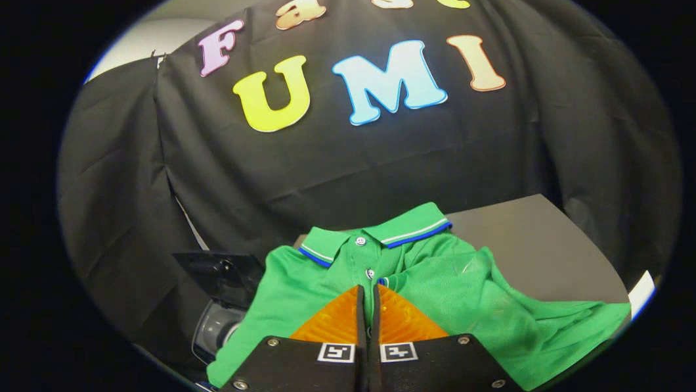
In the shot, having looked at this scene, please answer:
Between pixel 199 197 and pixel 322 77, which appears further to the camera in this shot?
pixel 199 197

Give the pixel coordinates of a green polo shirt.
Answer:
[465,300]

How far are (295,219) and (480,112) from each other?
838 mm

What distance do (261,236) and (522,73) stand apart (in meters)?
1.30

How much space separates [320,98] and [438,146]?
468mm

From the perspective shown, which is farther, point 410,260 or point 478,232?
point 478,232

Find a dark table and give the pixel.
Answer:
[537, 254]

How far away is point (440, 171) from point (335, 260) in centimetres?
61.8

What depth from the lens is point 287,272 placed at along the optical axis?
8.87 inches

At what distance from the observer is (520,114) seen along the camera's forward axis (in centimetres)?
54.0

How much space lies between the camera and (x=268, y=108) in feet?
2.41

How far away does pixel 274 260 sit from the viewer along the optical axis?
0.795 ft

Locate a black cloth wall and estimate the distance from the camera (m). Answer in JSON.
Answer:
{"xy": [367, 168], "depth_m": 0.768}

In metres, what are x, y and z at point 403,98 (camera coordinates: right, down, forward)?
(0.178, -0.379, 0.640)

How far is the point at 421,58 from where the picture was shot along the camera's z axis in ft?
1.83

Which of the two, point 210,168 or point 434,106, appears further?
point 210,168

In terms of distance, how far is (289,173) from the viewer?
799 mm

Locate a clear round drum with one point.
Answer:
[213, 329]

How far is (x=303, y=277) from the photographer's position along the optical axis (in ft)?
0.70

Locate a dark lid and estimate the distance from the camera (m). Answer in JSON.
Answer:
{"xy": [222, 273], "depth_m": 0.374}

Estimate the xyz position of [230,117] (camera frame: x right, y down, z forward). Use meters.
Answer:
(-0.492, -0.364, 0.736)

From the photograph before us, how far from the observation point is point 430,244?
0.650ft
